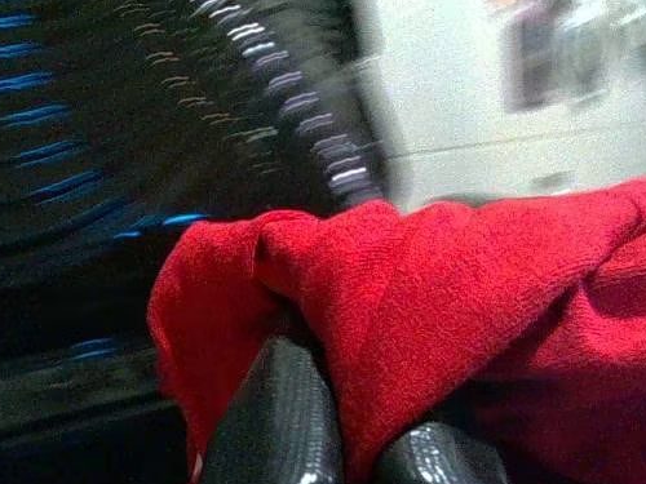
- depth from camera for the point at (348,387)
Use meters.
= 0.06
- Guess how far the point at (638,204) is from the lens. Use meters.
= 0.08
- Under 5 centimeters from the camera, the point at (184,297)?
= No.
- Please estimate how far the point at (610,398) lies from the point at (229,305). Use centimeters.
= 7
